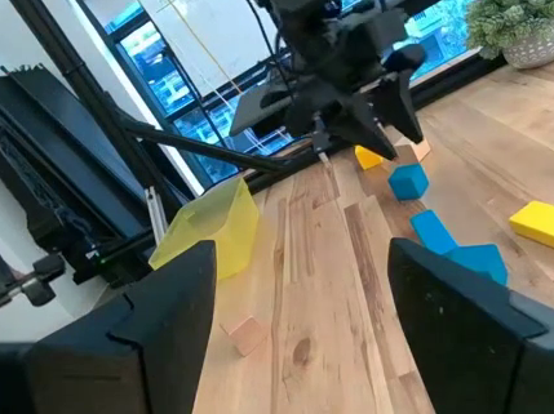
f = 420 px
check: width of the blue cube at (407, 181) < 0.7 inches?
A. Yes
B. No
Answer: B. No
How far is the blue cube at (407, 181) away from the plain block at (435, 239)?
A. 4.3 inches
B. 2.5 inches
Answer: A. 4.3 inches
